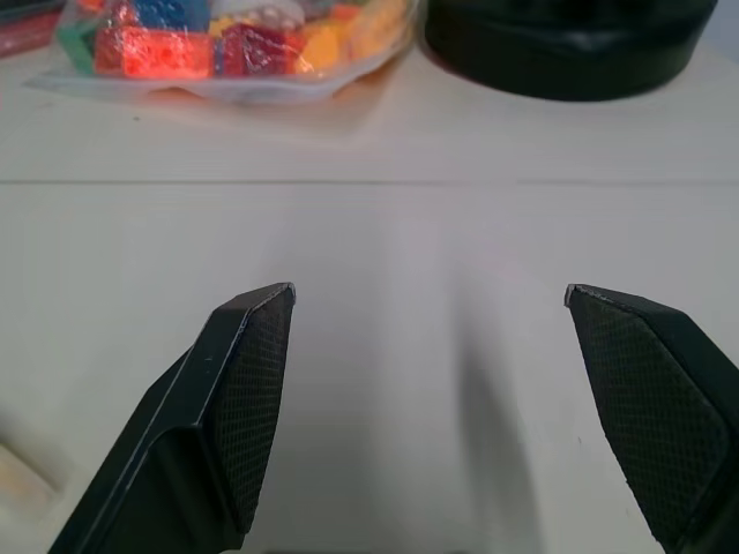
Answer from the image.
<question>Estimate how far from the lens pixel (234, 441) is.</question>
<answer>around 6.6cm</answer>
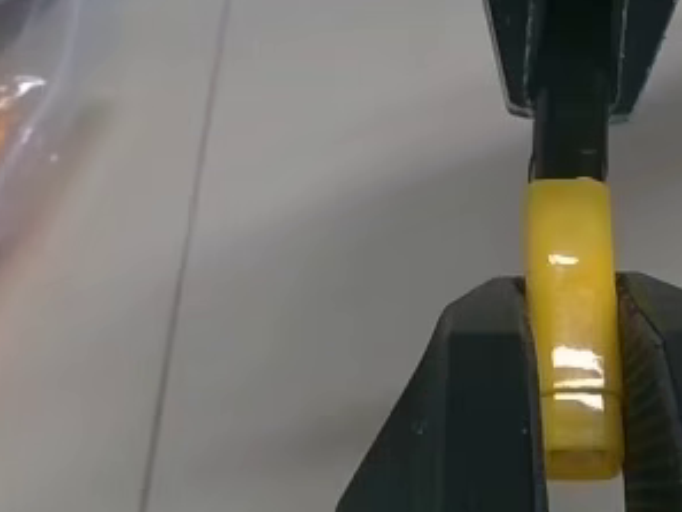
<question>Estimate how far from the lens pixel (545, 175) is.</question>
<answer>around 10.5cm</answer>
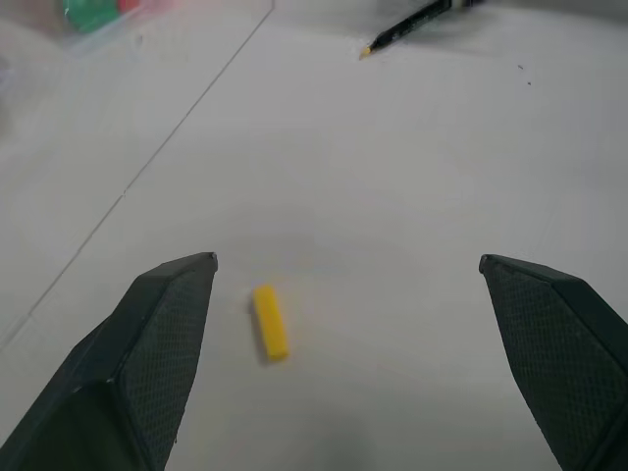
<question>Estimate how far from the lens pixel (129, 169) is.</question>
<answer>around 26.4cm</answer>
